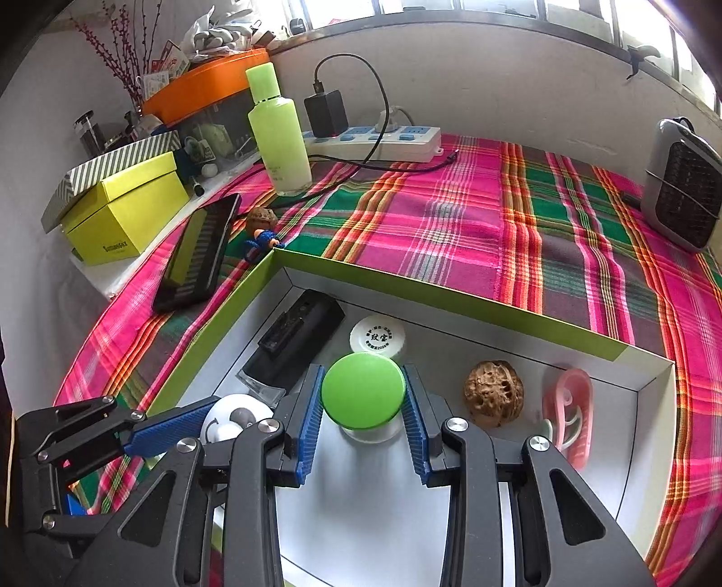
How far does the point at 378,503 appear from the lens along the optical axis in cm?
9.9

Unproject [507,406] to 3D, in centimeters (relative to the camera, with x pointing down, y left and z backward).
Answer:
(4.2, -6.0, -9.5)

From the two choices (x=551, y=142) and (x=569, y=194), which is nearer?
(x=569, y=194)

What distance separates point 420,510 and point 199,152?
60.2cm

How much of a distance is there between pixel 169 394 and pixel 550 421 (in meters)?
0.188

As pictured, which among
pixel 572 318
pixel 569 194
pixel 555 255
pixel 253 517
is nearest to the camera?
pixel 253 517

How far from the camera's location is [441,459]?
68 mm

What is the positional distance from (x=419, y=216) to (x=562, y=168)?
23.7cm

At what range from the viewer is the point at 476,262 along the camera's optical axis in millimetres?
177

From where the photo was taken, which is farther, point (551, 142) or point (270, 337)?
point (551, 142)

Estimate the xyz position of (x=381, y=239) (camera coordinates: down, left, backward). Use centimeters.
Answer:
(-4.9, -1.8, -20.8)

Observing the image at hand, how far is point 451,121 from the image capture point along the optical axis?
1.266 feet

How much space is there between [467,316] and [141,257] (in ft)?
1.331

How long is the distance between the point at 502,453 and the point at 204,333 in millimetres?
148

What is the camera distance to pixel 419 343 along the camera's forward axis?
0.145 meters

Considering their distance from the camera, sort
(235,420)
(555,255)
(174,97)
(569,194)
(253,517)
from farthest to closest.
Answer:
(174,97), (569,194), (555,255), (235,420), (253,517)

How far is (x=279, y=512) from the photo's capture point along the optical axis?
0.101 meters

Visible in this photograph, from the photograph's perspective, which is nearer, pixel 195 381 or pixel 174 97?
pixel 195 381

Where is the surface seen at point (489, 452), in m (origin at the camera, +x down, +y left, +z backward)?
(0.042, -0.036, -0.063)

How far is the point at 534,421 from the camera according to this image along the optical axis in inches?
4.13

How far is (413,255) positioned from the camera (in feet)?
0.624

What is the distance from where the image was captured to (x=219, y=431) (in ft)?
0.343

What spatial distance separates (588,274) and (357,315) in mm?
170
